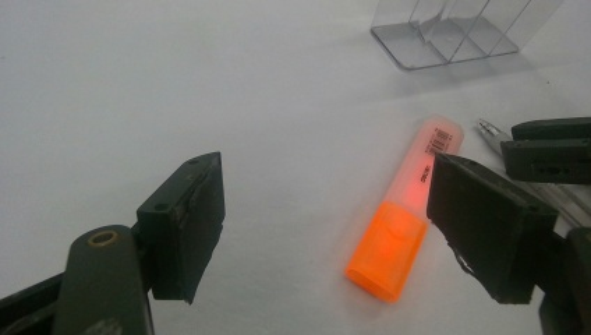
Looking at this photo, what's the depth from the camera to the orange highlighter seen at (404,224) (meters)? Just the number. 0.140
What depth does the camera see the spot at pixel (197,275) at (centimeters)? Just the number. 7.4
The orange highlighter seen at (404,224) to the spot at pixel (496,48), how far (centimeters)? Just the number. 20.0
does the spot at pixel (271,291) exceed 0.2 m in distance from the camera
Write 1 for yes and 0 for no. 0
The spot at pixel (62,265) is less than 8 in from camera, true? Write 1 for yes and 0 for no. 1
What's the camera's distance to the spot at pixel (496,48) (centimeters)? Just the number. 24.6
